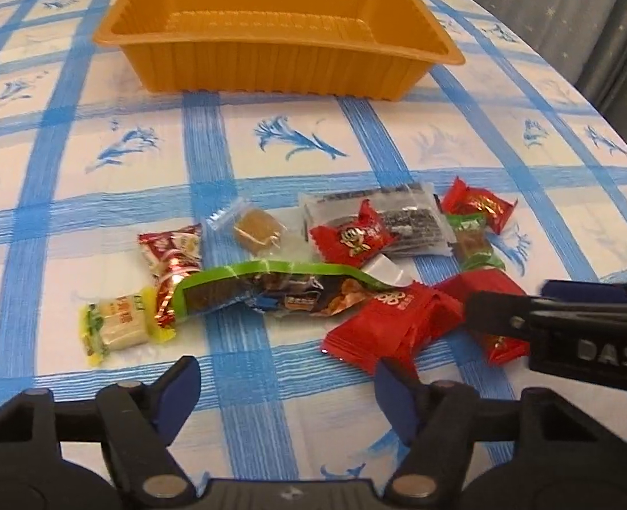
[request] Is the distance from the camera to the point at (11, 313) smaller than the distance from the camera to the point at (375, 195)? Format: JSON
[reply] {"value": true}
[request] Is the point at (609, 74) further away from the camera than the point at (416, 324)? Format: JSON
[reply] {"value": true}
[request] Need the farther of the point at (553, 149) and the point at (517, 409) from the camera. Format: JSON
[reply] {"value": "point at (553, 149)"}
[request] What depth would a depth sensor at the camera report for the point at (170, 248), in cm? Format: JSON
[reply] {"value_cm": 20.2}
[request] Calculate the distance from the point at (553, 149) to the point at (375, 195). Use cm. Format: JSON
[reply] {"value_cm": 23.1}
[request] distance the point at (609, 74) and the point at (170, 248)
Use cm. Format: JSON
[reply] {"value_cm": 155.5}
[request] What's the as-the-crow-flies distance from the point at (11, 313) to the point at (517, 409), in cm? Format: JSON
[reply] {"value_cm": 22.9}
